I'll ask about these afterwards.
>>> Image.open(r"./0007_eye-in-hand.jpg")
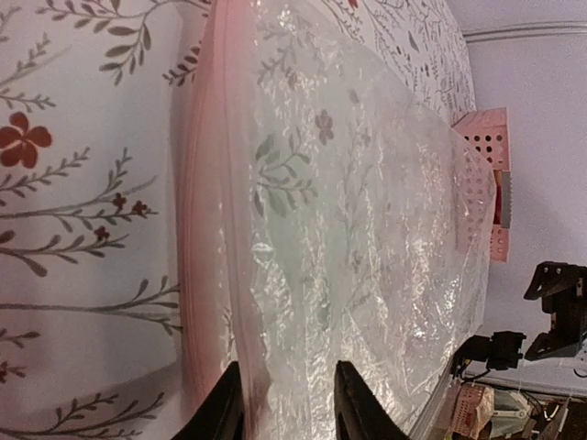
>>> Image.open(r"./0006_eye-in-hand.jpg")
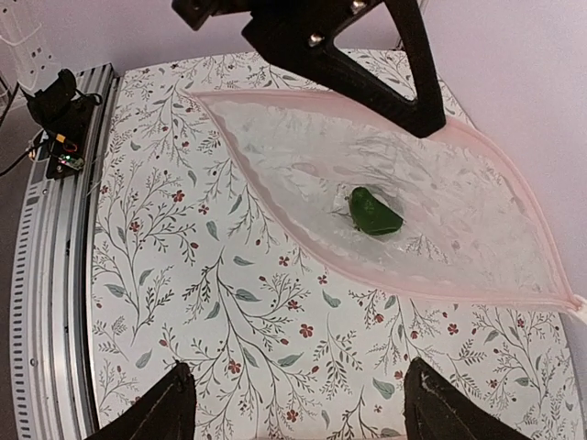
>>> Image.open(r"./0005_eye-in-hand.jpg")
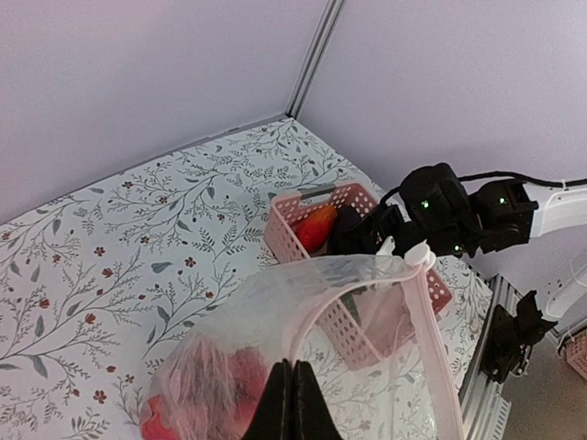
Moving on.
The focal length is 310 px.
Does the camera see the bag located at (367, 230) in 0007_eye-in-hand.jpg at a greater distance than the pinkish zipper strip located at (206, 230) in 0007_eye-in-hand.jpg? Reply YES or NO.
YES

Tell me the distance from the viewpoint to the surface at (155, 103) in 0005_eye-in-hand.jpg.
19.7 inches

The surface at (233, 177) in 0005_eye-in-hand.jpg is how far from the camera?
23.8 inches

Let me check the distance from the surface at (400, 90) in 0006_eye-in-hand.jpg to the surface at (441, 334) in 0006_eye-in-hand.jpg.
18.6 inches

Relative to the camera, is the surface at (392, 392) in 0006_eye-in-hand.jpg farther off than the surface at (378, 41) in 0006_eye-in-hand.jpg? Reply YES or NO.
NO

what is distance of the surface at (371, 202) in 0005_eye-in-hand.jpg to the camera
22.6 inches

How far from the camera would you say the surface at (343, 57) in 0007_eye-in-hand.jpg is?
6.4 inches

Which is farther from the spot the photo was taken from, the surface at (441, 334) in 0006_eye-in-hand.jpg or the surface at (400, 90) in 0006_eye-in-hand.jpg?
the surface at (400, 90) in 0006_eye-in-hand.jpg

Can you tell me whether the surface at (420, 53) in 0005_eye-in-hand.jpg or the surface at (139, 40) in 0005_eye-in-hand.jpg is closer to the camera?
the surface at (139, 40) in 0005_eye-in-hand.jpg

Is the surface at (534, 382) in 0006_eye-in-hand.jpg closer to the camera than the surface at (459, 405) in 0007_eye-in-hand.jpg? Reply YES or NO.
YES

